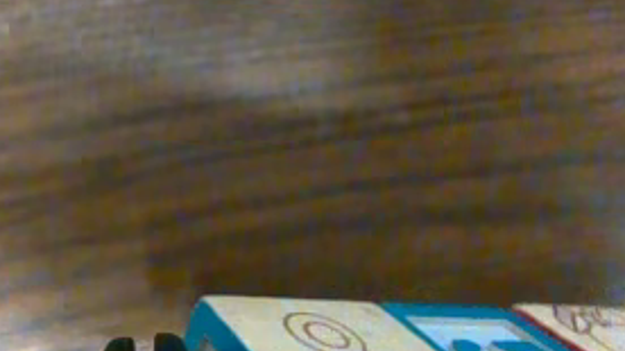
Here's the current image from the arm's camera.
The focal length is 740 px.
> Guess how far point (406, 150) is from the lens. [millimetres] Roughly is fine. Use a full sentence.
The camera sees point (406, 150) at a depth of 126 mm.
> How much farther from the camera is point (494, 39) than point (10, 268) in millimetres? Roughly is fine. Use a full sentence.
Depth-wise, point (494, 39) exceeds point (10, 268) by 30 mm.
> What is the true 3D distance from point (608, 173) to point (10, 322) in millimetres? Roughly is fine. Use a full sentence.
Point (608, 173) and point (10, 322) sit about 113 mm from each other.
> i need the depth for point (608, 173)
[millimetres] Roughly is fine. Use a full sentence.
The camera is separated from point (608, 173) by 153 mm.
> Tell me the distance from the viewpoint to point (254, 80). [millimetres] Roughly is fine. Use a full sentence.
The photo places point (254, 80) at a depth of 107 mm.
